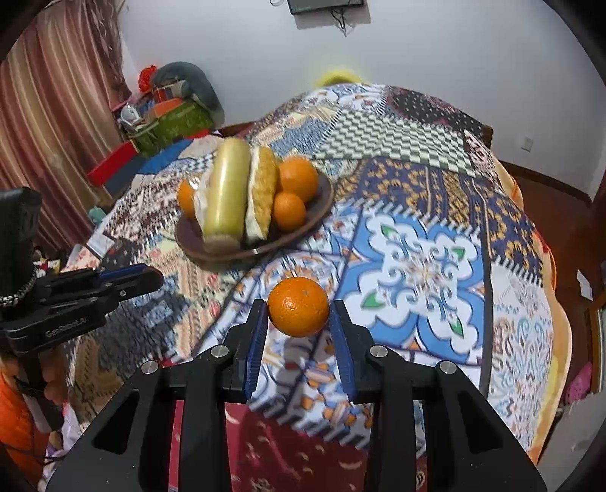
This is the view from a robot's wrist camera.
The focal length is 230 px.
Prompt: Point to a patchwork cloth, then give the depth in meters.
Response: [424, 265], 0.18 meters

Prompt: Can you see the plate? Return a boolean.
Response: True

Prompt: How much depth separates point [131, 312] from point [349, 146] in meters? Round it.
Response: 0.15

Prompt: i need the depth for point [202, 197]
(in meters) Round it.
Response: 0.22

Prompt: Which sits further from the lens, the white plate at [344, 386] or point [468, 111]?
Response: No white plate visible

